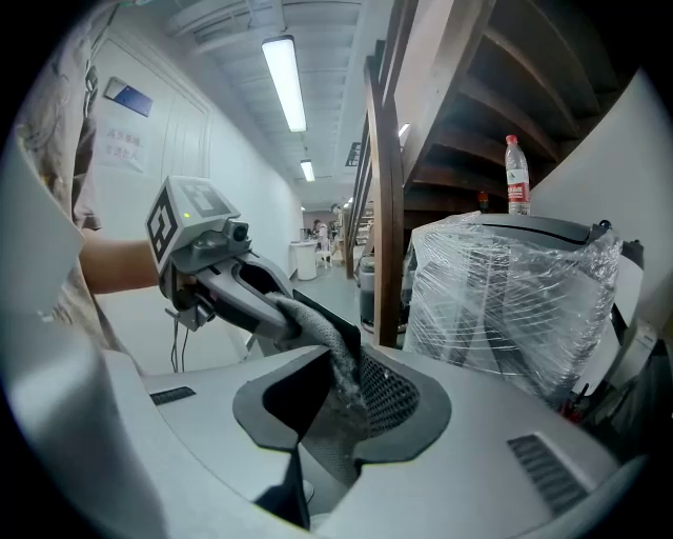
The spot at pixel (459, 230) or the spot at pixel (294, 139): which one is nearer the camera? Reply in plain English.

Of the spot at pixel (294, 139) and the spot at pixel (459, 230), the one nearer the lens is the spot at pixel (459, 230).

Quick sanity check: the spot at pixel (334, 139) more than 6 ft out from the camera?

yes

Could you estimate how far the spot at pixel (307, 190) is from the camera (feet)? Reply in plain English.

The camera is separated from the spot at pixel (307, 190) by 14 ft.

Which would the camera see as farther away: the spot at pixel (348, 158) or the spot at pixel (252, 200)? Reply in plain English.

Between the spot at pixel (348, 158) and the spot at pixel (252, 200), the object deeper in the scene is the spot at pixel (348, 158).

